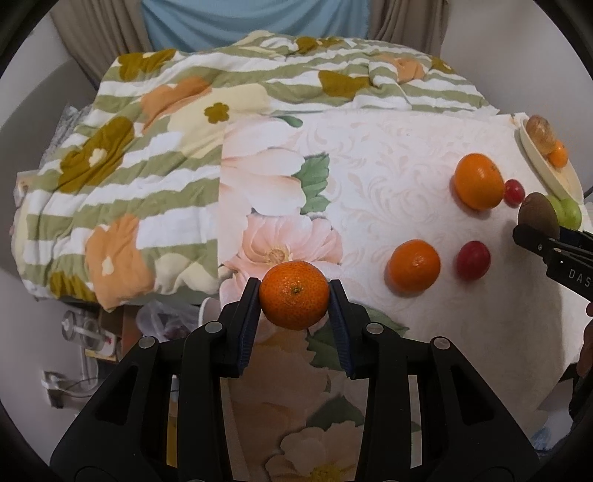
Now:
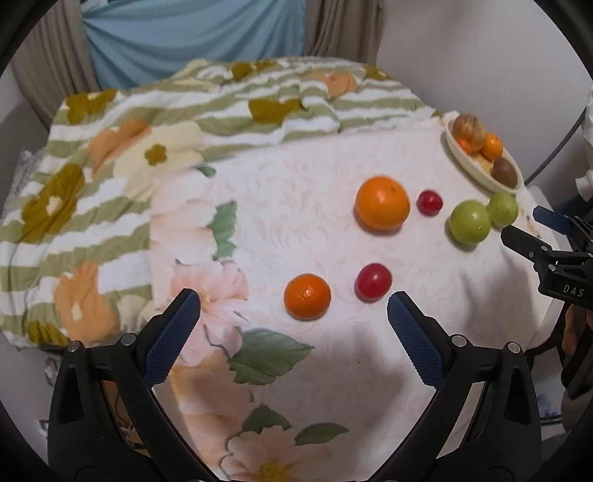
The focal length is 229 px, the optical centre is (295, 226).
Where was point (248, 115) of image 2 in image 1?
[319, 85]
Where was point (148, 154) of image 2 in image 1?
[209, 111]
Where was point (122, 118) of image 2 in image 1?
[181, 76]
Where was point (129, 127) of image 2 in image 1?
[188, 85]
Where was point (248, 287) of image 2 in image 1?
[342, 249]
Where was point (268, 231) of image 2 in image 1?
[366, 191]
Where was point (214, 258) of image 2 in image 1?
[302, 212]
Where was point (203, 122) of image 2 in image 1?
[270, 86]
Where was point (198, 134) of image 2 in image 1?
[264, 97]
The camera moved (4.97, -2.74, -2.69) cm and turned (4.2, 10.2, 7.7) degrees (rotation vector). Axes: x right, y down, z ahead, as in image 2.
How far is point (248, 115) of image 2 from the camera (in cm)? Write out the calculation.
Match in image 1: (319, 85)
Lens distortion: too large to triangulate
Depth ≈ 60.1 cm
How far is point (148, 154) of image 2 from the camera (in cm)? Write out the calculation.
Match in image 1: (209, 111)
Lens distortion: too large to triangulate
Depth ≈ 50.1 cm
